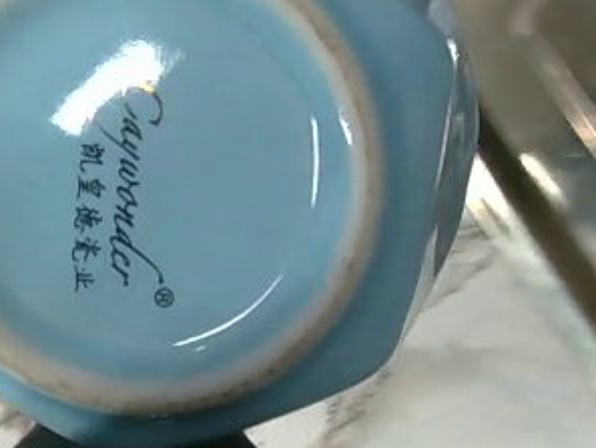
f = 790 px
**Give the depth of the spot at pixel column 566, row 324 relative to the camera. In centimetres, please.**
29.0 centimetres

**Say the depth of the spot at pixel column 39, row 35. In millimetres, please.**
76 millimetres

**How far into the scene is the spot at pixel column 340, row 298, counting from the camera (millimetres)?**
80 millimetres

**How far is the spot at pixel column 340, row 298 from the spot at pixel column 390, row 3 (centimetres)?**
2.9 centimetres

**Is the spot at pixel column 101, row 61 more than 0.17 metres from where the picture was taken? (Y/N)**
N

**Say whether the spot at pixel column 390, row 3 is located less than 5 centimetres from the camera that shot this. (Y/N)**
N

